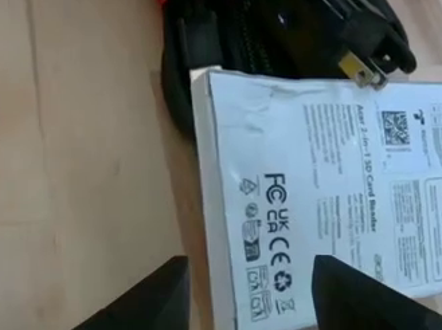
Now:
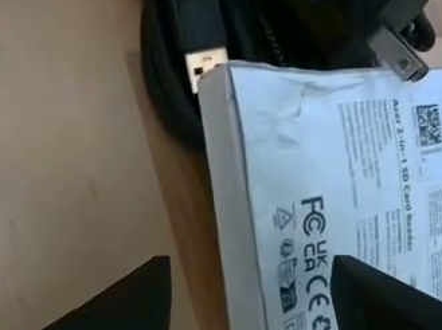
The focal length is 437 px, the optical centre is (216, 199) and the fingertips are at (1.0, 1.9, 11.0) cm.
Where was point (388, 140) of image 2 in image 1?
[351, 136]
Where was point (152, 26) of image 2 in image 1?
[168, 51]
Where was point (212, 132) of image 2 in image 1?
[199, 122]
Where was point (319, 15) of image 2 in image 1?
[296, 40]
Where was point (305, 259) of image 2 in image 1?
[268, 222]
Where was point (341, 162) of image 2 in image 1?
[304, 150]
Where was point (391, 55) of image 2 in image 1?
[353, 68]
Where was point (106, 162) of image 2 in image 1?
[129, 152]
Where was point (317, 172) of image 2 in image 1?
[281, 155]
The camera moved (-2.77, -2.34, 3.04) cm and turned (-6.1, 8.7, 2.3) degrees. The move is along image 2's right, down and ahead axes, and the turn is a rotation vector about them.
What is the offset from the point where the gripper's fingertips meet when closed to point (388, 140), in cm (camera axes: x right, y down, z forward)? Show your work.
Match in image 1: (351, 136)
Lens distortion: small
Without the rotation = (351, 136) rotated by (6.1, -8.7, -2.3) degrees = (280, 86)
Parallax in x = 280 - 388 = -108 px
Pixels from centre = 280 - 216 = 64 px
Depth = (focal length * move right - pixels from centre * move ahead) / parallax = (437 * (-2.77) - 64 * 3.04) / (-108) = (-1210.49 - 194.56) / (-108) = -1405.05 / (-108) = 13.0 cm
Right of the camera = (x - centre x) * depth / focal length = (388 - 216) * 13.0 / 437 = 5.1 cm
Down from the camera = (y - centre y) * depth / focal length = (140 - 199) * 13.0 / 437 = -1.8 cm
From the fingertips = (right, down, depth) - fingertips = (5.1, -1.8, 13.0) - (1.0, 1.9, 11.0) = (4.1, -3.7, 2.0) cm
Is that point where the fingertips would close? no
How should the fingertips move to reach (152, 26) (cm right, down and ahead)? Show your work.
Match in image 1: (168, 51)
Lens distortion: small
Without the rotation = (168, 51) rotated by (6.1, -8.7, -2.3) degrees = (88, -5)
Parallax in x = 88 - 152 = -64 px
Pixels from centre = 88 - 216 = -128 px
Depth = (focal length * move right - pixels from centre * move ahead) / parallax = (437 * (-2.77) - (-128) * 3.04) / (-64) = (-1210.49 - (-389.12)) / (-64) = -821.37 / (-64) = 12.8 cm
Right of the camera = (x - centre x) * depth / focal length = (152 - 216) * 12.8 / 437 = -1.9 cm
Down from the camera = (y - centre y) * depth / focal length = (26 - 199) * 12.8 / 437 = -5.1 cm
From the fingertips = (right, down, depth) - fingertips = (-1.9, -5.1, 12.8) - (1.0, 1.9, 11.0) = (-2.9, -7.0, 1.8) cm
Is that point where the fingertips would close? no
